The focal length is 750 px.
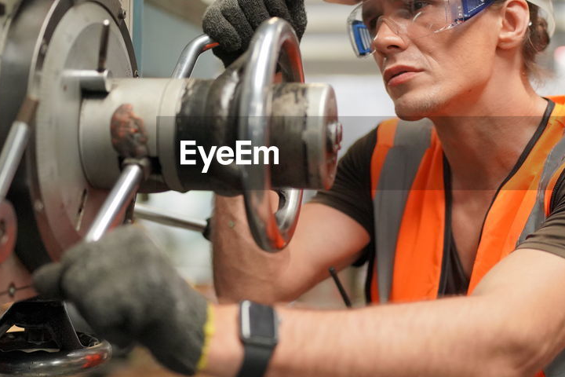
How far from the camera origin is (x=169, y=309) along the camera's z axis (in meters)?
0.62

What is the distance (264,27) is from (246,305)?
0.83 feet

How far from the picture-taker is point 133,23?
964 mm

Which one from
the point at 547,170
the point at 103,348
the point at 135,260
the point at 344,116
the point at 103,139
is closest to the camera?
the point at 135,260

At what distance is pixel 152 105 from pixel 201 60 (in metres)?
0.90

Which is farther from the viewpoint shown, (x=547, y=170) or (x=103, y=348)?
(x=547, y=170)

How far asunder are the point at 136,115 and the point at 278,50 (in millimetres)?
154

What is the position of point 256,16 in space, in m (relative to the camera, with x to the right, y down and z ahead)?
(-0.03, -0.23, 0.99)

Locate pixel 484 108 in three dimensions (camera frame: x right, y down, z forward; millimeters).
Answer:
(337, -133, 1241)

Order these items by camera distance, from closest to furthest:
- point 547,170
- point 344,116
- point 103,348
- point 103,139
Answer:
point 103,139, point 103,348, point 547,170, point 344,116

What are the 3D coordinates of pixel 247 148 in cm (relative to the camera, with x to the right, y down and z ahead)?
(-3, -4, 67)

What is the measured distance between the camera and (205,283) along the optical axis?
17.5 feet

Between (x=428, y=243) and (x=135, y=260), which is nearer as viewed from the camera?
(x=135, y=260)

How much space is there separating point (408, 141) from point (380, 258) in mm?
234

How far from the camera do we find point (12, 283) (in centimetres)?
71

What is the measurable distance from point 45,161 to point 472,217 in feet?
2.68

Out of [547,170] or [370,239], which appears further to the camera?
[370,239]

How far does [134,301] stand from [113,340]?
57 mm

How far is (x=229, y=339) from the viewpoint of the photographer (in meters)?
0.66

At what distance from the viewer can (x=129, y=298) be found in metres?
0.60

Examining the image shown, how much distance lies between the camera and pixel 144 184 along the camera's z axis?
0.78m

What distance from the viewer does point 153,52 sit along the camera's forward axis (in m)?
1.56

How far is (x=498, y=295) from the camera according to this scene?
2.62ft
